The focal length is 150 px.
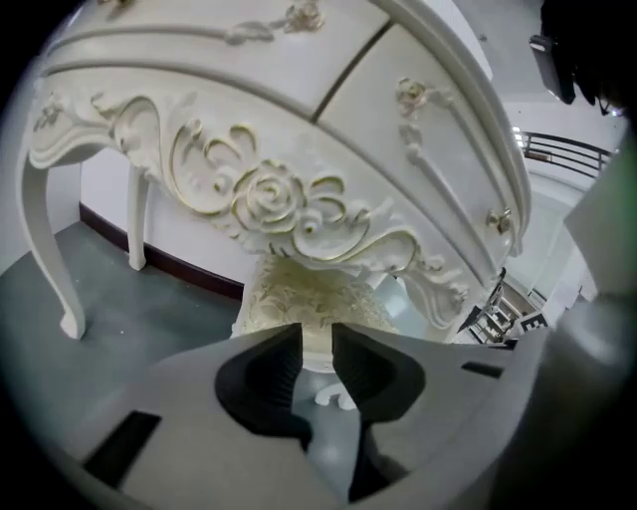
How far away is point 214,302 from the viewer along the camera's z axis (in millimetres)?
605

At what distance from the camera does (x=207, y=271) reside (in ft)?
1.945

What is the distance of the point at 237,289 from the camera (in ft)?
2.164

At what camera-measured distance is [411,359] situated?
4.7 cm

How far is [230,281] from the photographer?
2.084ft

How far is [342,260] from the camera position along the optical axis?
0.382 feet
